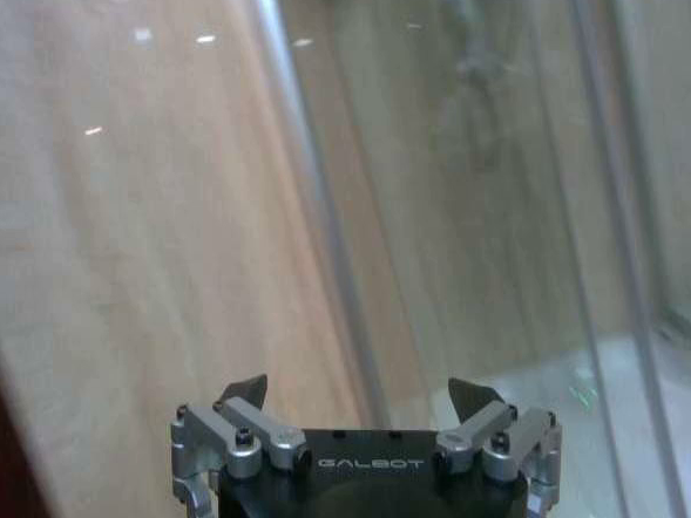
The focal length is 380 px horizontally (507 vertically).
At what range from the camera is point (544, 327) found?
590 millimetres

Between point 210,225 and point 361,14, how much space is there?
0.39 metres

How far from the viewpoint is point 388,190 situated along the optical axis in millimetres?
616

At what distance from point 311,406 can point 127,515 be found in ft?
0.83

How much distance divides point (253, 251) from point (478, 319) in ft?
1.23

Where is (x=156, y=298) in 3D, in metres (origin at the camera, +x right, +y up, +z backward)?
(-0.139, -0.022, -0.278)

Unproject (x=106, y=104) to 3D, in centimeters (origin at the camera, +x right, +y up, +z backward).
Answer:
(-17.0, 8.2, -26.8)

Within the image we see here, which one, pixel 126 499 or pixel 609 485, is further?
pixel 609 485

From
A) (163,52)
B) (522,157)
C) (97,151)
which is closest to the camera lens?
(97,151)

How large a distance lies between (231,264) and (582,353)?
522mm

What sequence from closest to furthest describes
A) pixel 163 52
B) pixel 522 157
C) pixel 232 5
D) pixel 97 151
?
1. pixel 97 151
2. pixel 163 52
3. pixel 232 5
4. pixel 522 157

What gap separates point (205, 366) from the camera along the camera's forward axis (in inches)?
12.31

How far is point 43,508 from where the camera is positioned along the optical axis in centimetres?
19.0

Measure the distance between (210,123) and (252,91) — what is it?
0.354 feet

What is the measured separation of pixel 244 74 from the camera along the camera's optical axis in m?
0.46

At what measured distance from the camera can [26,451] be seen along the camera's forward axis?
187mm

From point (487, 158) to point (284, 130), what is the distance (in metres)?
0.30

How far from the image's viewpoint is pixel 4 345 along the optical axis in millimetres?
186

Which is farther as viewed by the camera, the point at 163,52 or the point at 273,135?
the point at 273,135

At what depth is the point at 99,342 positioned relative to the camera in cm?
23.2

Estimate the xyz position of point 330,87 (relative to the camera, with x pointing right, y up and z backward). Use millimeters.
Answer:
(-25, 207, -616)

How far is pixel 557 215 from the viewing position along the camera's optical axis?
22.25 inches

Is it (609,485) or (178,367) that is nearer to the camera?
(178,367)
